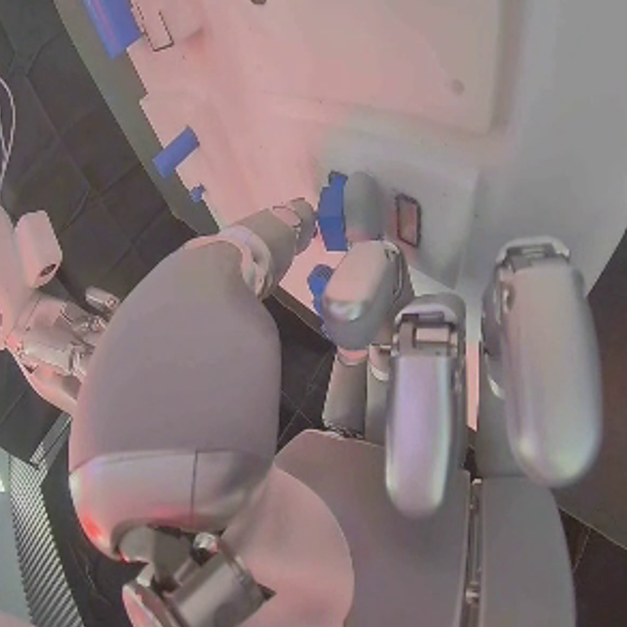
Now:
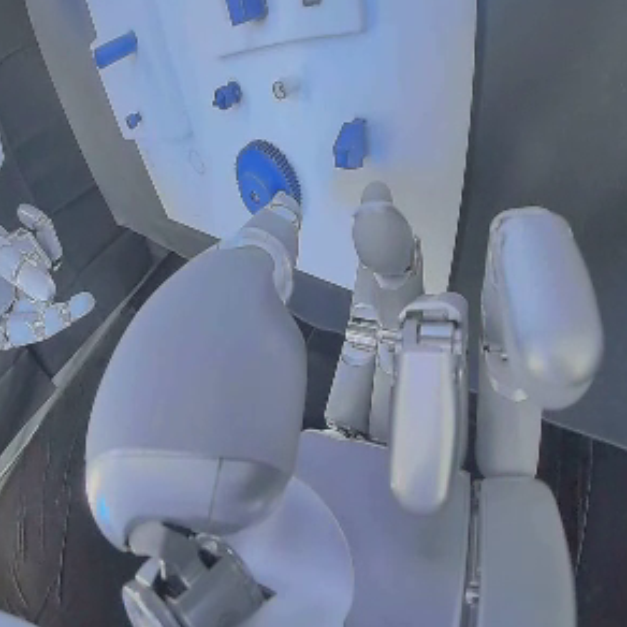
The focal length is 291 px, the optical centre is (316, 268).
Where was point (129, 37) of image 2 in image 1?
[189, 136]
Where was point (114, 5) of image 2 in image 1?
[164, 79]
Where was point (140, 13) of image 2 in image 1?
[199, 114]
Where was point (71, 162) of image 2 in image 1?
[121, 139]
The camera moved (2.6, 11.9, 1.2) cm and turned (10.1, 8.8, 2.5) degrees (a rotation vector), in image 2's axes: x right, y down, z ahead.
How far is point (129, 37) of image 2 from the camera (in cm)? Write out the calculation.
In image 1: (189, 136)
Lens distortion: too large to triangulate
Depth ≈ 19.1 cm
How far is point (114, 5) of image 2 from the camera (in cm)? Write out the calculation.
In image 1: (164, 79)
Lens distortion: too large to triangulate
Depth ≈ 20.2 cm
